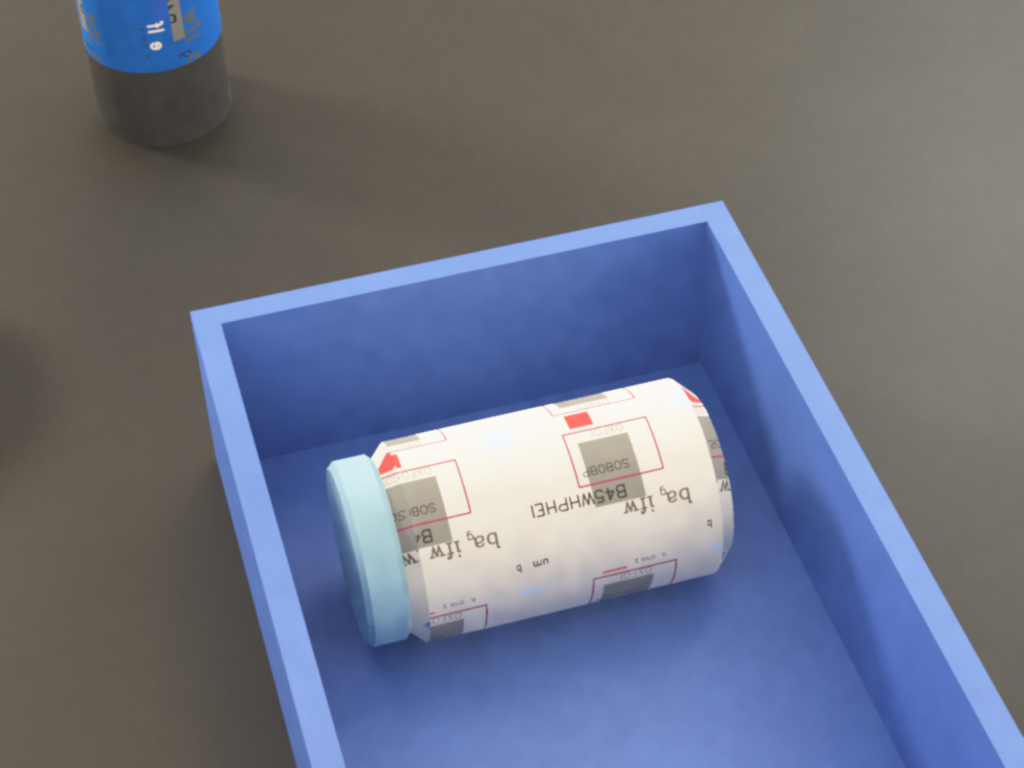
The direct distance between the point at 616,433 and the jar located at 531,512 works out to 4.0 centimetres.
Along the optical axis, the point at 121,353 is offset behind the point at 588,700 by 13.2 centimetres.
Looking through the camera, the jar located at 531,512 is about 71.1 centimetres away.
